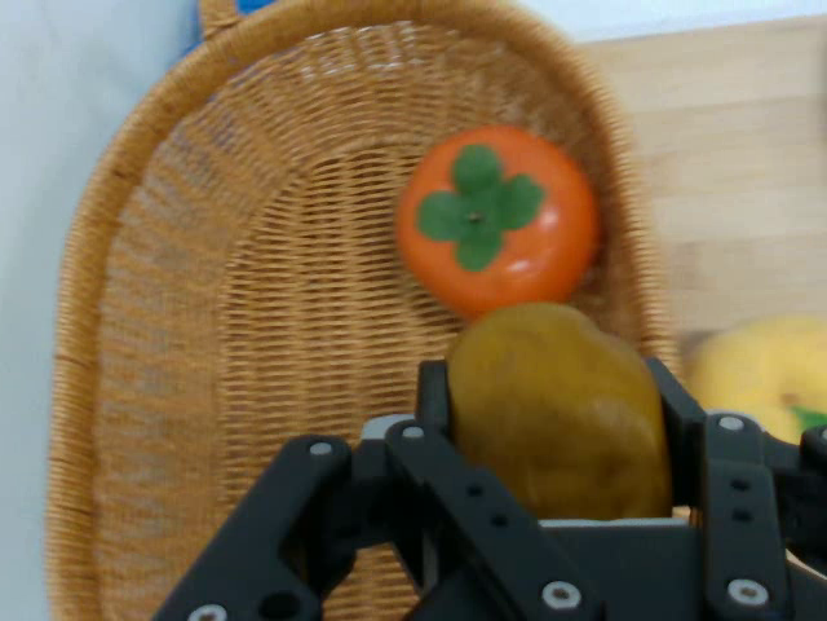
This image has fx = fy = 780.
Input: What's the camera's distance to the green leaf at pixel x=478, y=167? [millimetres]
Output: 325 millimetres
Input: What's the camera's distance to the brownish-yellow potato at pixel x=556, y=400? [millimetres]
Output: 158 millimetres
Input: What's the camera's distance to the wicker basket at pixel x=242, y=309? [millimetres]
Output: 413 millimetres
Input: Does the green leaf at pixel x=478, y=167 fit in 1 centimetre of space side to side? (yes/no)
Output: no
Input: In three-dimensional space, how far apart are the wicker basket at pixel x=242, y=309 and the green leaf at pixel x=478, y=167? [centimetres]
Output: 16 centimetres
